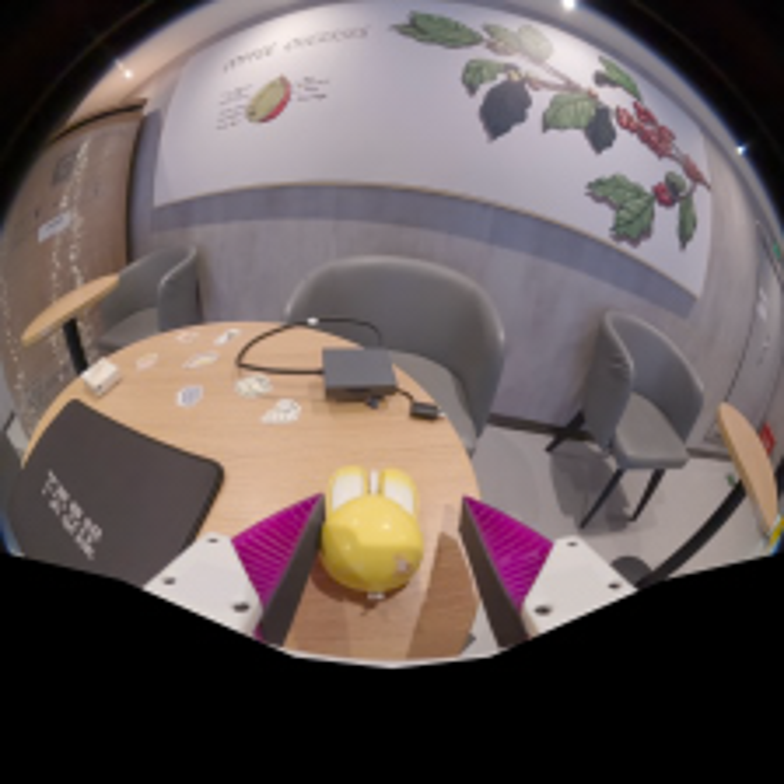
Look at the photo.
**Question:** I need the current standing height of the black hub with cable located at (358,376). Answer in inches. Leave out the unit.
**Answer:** 1.4

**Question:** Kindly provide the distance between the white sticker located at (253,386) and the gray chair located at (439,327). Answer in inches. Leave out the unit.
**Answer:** 31.6

